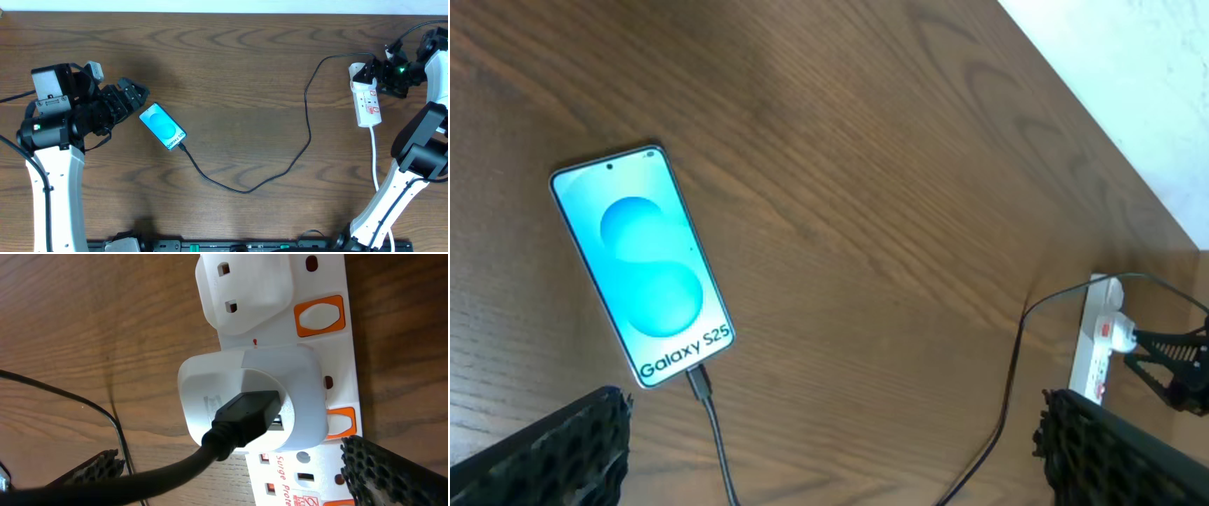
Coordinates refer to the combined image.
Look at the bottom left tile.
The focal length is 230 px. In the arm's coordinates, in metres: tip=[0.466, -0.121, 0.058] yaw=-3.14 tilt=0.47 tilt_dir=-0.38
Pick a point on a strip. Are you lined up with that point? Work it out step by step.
Strip: pixel (315, 471)
Where the gripper would land: (265, 407)
Gap right in the picture ≈ 0.036 m
Gap up in the picture ≈ -0.022 m
Picture right, in the arm's axes = (cos(yaw), sin(yaw)) = (cos(-3.14), sin(-3.14)) = (-1.000, -0.002)
Picture up, in the arm's axes = (-sin(yaw), cos(yaw)) = (0.002, -1.000)
Move = gap right × picture right + gap up × picture up = 0.036 × (-1.000, -0.002) + (-0.022) × (0.002, -1.000) = (-0.036, 0.022) m
Target = tip + move = (0.466, -0.121) + (-0.036, 0.022) = (0.430, -0.099) m
Length of the move = √((-0.036)² + 0.022²) = 0.042 m
Lined up (within 0.02 m)? 0.042 ≥ 0.02, so no
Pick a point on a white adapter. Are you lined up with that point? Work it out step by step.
White adapter: pixel (281, 374)
Where the gripper would land: (265, 407)
Gap right in the picture ≈ 0.020 m
Gap up in the picture ≈ 0.038 m
Picture right, in the arm's axes = (cos(yaw), sin(yaw)) = (cos(-3.14), sin(-3.14)) = (-1.000, -0.002)
Picture up, in the arm's axes = (-sin(yaw), cos(yaw)) = (0.002, -1.000)
Move = gap right × picture right + gap up × picture up = 0.020 × (-1.000, -0.002) + 0.038 × (0.002, -1.000) = (-0.020, -0.038) m
Target = tip + move = (0.466, -0.121) + (-0.020, -0.038) = (0.446, -0.159) m
Length of the move = √((-0.020)² + (-0.038)²) = 0.043 m
Lined up (within 0.02 m)? 0.043 ≥ 0.02, so no
